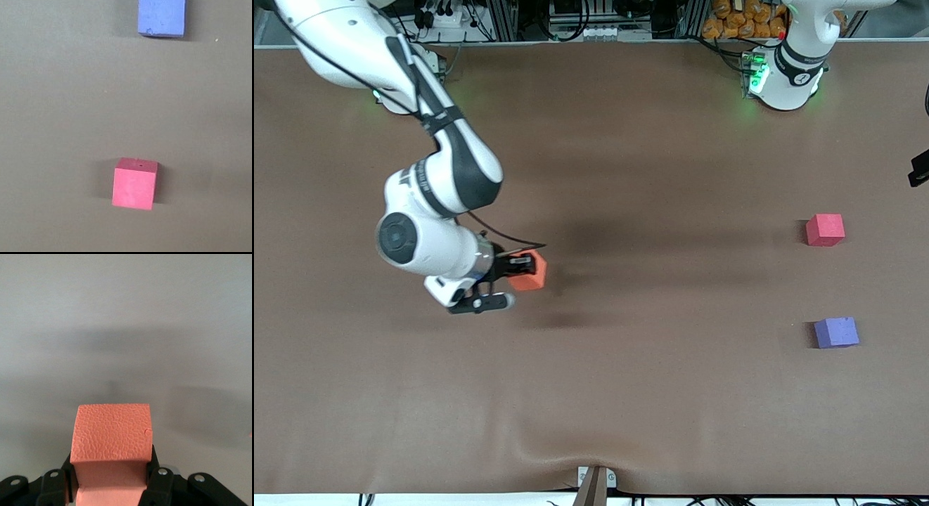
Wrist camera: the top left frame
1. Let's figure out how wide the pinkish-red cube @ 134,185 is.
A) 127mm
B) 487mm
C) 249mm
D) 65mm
D)
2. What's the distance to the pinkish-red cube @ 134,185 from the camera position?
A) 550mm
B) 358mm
A)
